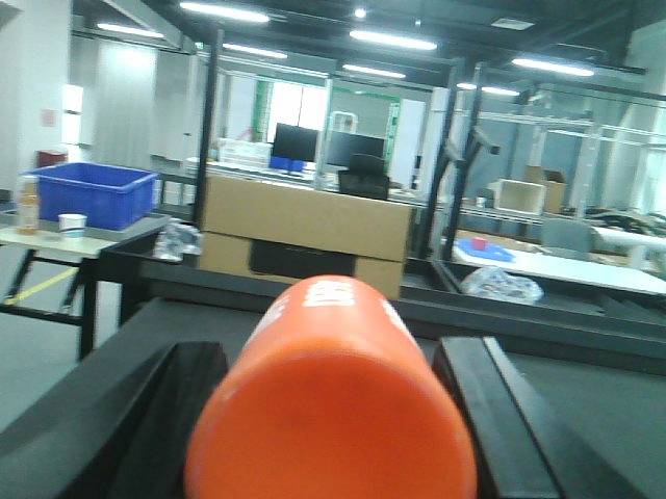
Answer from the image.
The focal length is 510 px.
**Question:** What's the camera's distance to the orange cylinder at 333,417?
**Answer:** 8.0 cm.

**Question:** What's the camera's distance to the point at 595,299?
**Answer:** 200.7 cm.

**Question:** What's the camera's distance to the point at 87,475?
**Answer:** 6.7 cm.

**Question:** What's the camera's distance to the point at 537,474?
**Answer:** 7.0 cm.

**Question:** What's the camera's distance to the point at 314,378?
**Answer:** 8.0 cm.

